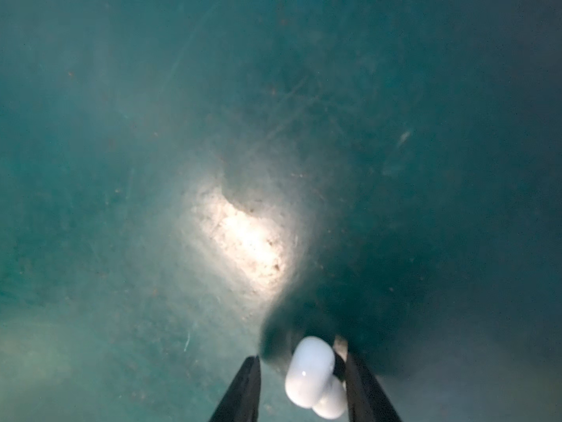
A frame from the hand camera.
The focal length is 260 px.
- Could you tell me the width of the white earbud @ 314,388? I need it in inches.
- Looks like 0.6 in.
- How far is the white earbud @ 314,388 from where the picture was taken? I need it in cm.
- I'd say 8.5 cm.
